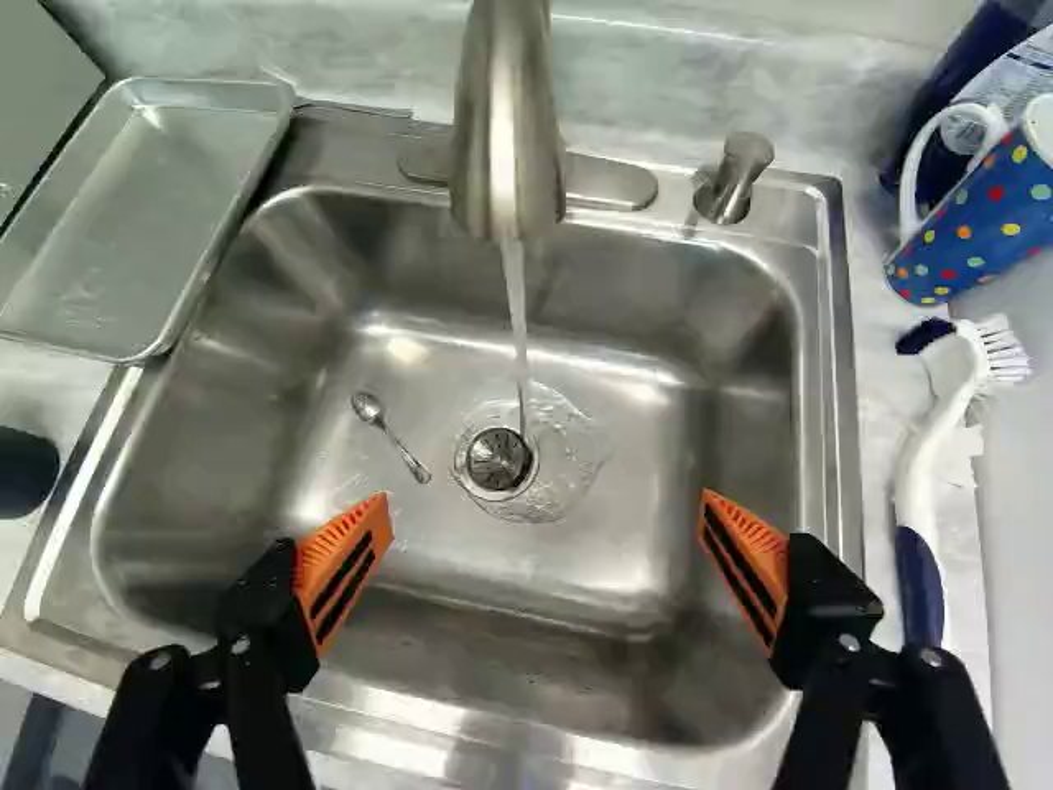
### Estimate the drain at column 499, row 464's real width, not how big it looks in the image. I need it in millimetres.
89

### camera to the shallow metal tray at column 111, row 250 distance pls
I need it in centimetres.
37.3

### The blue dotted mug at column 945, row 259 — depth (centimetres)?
30.3

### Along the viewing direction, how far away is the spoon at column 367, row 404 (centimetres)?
53.7

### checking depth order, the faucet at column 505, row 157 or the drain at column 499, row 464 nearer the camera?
faucet

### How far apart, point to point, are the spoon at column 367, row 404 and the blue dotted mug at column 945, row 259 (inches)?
24.2

